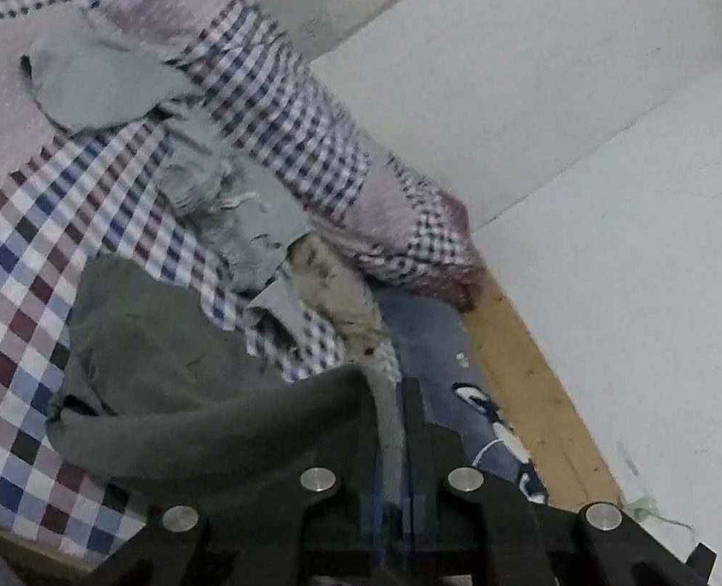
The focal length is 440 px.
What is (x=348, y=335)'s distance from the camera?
38.86 inches

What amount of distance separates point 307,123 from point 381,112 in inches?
21.36

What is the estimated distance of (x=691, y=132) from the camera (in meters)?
1.522

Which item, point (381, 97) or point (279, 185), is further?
point (381, 97)

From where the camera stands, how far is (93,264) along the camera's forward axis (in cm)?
41.7

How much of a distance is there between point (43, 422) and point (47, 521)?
0.294 feet

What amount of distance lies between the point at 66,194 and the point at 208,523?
521mm

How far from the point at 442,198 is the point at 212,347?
126.3 cm

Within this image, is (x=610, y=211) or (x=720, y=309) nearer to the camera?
(x=720, y=309)

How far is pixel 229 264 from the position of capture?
689 millimetres

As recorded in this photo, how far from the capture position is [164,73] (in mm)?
776

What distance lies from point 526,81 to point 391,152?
0.633 m

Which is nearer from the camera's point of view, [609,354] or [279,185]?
[279,185]

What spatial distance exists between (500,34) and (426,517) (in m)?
1.740

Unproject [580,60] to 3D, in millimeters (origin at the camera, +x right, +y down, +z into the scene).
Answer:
(908, -969, 1508)

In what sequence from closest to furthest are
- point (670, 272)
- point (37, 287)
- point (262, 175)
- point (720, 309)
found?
point (37, 287) → point (262, 175) → point (720, 309) → point (670, 272)

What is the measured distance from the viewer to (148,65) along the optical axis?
75.0 cm

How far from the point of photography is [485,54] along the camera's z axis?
4.749 ft

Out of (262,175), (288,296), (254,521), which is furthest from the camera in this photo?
(262,175)

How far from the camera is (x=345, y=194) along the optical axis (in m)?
1.210

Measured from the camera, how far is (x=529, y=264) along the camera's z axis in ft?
5.587

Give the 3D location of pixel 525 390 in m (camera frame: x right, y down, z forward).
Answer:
(0.533, 0.323, 1.360)

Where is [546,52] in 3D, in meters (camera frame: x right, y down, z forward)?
(0.730, -0.956, 1.472)
